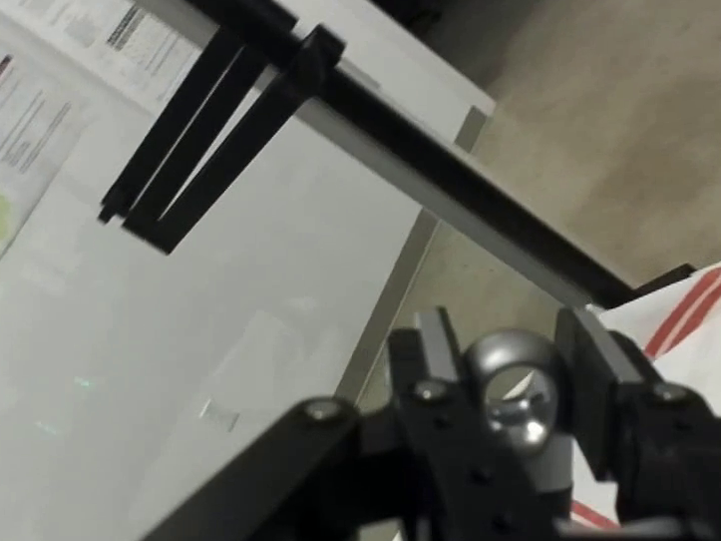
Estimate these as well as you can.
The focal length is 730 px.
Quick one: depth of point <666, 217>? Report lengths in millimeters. About 1976 millimeters from the camera.
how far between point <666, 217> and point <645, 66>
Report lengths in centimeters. Roughly 75.5 centimeters.
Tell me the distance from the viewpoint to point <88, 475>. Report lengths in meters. Approximately 2.437 meters.
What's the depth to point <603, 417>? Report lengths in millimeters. I'd estimate 140 millimeters.
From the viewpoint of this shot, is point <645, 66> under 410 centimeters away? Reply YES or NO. YES
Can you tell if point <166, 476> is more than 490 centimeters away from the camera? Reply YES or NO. NO
